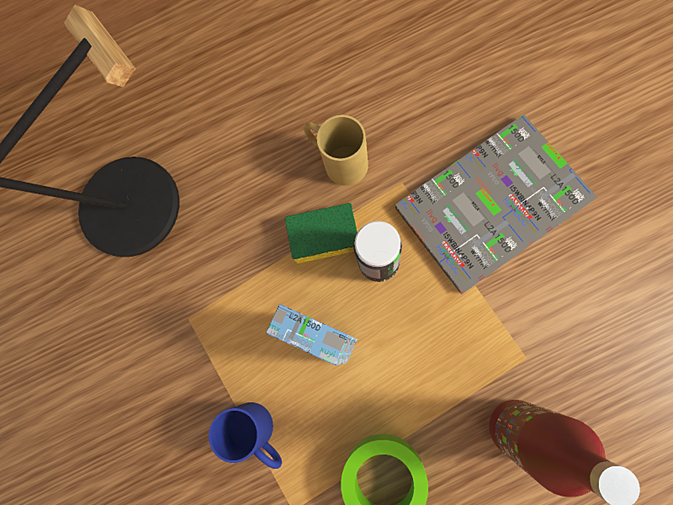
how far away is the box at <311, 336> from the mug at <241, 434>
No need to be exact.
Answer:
about 25 centimetres
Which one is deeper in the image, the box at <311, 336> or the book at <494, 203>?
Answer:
the book
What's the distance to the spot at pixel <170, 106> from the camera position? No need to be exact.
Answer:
about 83 centimetres
